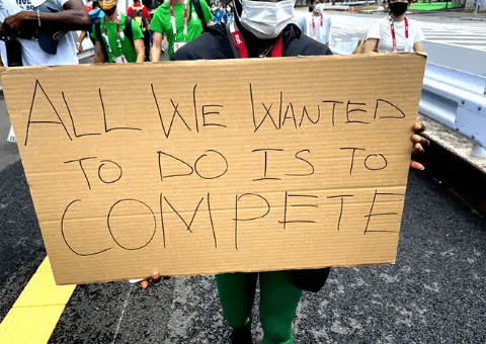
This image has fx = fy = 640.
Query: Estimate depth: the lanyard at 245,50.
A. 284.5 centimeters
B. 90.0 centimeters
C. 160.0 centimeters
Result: C
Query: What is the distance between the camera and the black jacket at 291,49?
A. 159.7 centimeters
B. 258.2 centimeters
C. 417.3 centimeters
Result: A
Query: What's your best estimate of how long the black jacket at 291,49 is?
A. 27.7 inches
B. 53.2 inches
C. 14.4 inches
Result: A
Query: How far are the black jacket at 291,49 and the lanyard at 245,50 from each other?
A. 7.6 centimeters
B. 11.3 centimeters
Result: B
